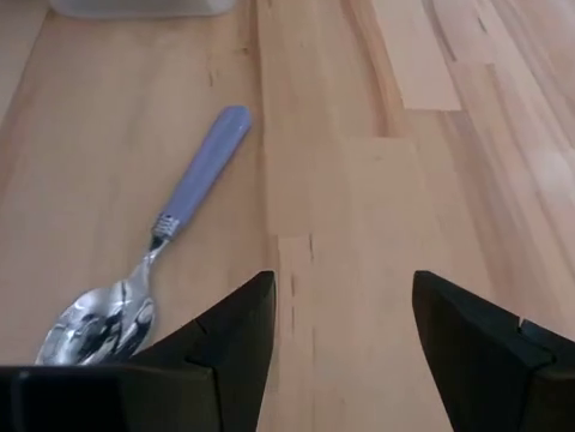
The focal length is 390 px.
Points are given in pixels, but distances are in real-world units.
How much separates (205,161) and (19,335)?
0.111 m

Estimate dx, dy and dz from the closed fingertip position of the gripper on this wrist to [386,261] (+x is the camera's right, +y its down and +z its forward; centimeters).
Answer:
(3.2, 0.3, 8.3)

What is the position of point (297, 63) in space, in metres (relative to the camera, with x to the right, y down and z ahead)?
(0.007, -0.103, 0.262)

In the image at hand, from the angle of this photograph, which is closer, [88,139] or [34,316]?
[34,316]

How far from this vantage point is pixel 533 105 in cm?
26.2

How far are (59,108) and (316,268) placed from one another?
17.0 centimetres

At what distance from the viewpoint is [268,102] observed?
0.789ft

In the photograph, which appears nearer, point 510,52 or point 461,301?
point 461,301

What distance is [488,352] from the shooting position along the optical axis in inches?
2.68

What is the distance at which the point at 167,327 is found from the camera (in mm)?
168

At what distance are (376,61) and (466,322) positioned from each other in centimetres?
23.6

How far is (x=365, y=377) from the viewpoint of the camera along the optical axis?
0.162 meters

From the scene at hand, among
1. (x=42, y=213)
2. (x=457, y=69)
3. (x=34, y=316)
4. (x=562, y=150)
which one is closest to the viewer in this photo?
(x=34, y=316)

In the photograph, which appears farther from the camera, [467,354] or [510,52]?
[510,52]

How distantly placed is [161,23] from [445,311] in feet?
0.883

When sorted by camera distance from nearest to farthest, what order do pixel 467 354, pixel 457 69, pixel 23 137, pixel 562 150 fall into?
1. pixel 467 354
2. pixel 23 137
3. pixel 562 150
4. pixel 457 69

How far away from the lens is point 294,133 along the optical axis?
229 millimetres

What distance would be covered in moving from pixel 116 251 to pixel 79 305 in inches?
1.19

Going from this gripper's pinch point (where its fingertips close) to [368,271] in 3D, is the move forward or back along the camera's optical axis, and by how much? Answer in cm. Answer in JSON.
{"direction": "forward", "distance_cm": 8.0}

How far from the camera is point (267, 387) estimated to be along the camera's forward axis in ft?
0.520

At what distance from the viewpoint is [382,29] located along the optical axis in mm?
290

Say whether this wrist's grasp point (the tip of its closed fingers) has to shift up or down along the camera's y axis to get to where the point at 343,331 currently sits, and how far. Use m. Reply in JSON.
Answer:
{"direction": "down", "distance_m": 0.033}

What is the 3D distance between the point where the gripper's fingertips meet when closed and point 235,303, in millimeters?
39

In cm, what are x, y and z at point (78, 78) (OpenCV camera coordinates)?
(-12.3, -8.1, 23.7)

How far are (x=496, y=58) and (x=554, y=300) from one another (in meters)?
0.194

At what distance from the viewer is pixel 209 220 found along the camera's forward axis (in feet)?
0.641

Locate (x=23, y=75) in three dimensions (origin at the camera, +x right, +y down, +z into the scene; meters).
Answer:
(-0.153, -0.082, 0.235)
